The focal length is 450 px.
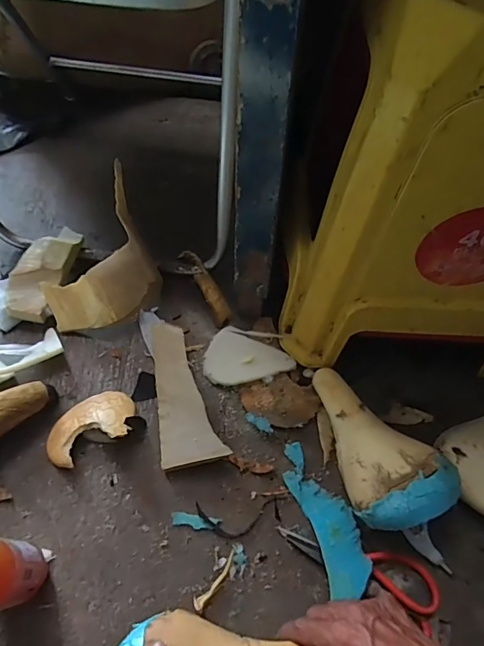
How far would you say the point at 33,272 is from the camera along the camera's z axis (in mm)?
712

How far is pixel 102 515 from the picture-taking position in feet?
1.907

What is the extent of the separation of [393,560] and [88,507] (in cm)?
40.0

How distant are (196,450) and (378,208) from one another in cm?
38.4

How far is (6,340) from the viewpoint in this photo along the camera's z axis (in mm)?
706

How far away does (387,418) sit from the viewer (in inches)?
25.64

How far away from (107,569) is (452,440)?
0.479 meters

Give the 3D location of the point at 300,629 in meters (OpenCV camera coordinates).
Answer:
(0.054, 0.284, 0.413)

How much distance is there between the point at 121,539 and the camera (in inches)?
22.36

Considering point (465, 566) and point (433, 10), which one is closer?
point (433, 10)

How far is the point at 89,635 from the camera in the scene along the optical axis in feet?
1.702

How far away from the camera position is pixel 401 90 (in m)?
0.373

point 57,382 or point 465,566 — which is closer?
point 465,566

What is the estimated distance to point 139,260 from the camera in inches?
27.47

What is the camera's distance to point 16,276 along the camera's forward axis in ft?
2.319

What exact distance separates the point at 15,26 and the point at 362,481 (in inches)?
37.48

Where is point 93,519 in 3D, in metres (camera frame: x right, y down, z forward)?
(-0.192, 0.255, 0.577)

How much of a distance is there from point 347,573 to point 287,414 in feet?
0.694

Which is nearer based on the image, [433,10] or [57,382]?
[433,10]

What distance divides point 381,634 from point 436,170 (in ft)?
1.346

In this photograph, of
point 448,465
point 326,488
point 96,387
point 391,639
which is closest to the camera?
point 391,639

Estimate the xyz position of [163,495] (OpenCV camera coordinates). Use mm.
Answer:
(-105, 231, 596)

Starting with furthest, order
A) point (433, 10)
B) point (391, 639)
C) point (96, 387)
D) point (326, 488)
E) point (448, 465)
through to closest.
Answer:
point (96, 387)
point (326, 488)
point (448, 465)
point (391, 639)
point (433, 10)
